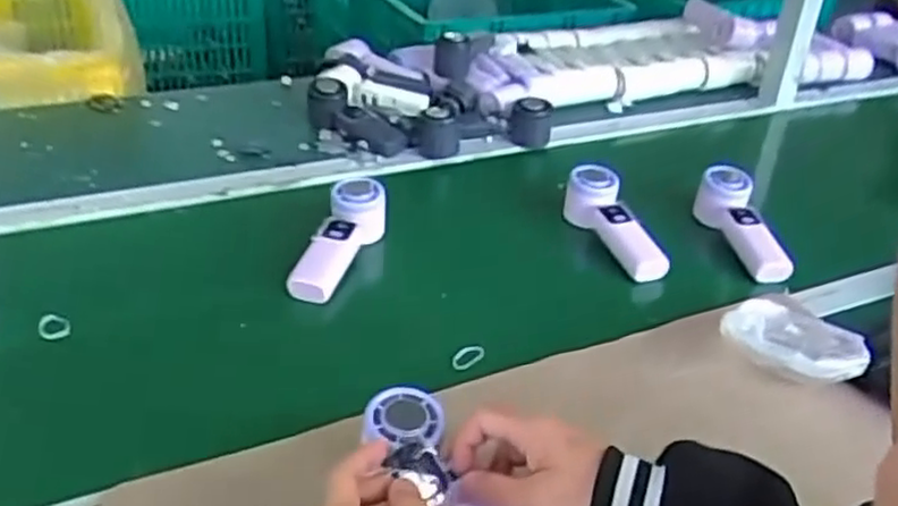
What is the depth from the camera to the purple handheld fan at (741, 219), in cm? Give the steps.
Edge pixels: (709, 166), (767, 284)
Actual span across the view ≈ 15.0 cm
Span in the image = √((767 - 709)² + (284 - 166)²) = 131 px
Focal length ≈ 800 px
Distance from the camera = focal length · actual span / span in the image = 800 · 15.0 / 131 = 91.6 cm
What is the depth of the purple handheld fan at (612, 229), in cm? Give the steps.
Edge pixels: (574, 167), (645, 283)
Actual span across the view ≈ 15.3 cm
Span in the image = √((645 - 574)² + (283 - 167)²) = 136 px
Distance from the camera = focal length · actual span / span in the image = 800 · 15.3 / 136 = 90.0 cm
